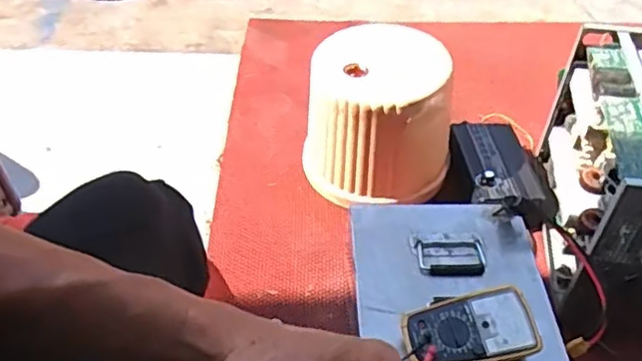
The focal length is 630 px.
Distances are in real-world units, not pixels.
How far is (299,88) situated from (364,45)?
1.124 feet

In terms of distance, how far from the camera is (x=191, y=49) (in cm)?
159.8

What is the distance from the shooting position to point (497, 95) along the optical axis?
147.7 cm

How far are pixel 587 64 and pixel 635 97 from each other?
16.6 cm

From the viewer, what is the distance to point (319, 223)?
1182 mm

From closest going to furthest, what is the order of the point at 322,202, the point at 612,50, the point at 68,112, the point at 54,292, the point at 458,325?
the point at 54,292 < the point at 458,325 < the point at 612,50 < the point at 322,202 < the point at 68,112

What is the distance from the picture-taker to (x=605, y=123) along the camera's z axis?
95.4 cm

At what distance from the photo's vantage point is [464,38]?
1.606 m

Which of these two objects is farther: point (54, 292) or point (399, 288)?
point (399, 288)

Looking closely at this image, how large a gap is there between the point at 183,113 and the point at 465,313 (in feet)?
2.732

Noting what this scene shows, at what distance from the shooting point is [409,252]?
0.925 metres

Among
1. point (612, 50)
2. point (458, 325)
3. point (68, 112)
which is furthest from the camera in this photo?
point (68, 112)

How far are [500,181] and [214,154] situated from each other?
57.1 cm

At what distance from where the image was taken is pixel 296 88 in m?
1.448

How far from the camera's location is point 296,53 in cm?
155.2

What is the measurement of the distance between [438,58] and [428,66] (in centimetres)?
2.8

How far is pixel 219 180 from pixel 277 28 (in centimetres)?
58.7

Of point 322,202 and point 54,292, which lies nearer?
point 54,292

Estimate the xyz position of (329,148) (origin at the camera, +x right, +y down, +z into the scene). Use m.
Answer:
(0.015, -0.058, 1.137)

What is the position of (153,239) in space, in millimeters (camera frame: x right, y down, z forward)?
(-151, 53, 570)

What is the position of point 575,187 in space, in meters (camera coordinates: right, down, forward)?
(0.461, 0.014, 1.148)

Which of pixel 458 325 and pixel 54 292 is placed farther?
pixel 458 325

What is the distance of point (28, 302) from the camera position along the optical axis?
38.4 centimetres
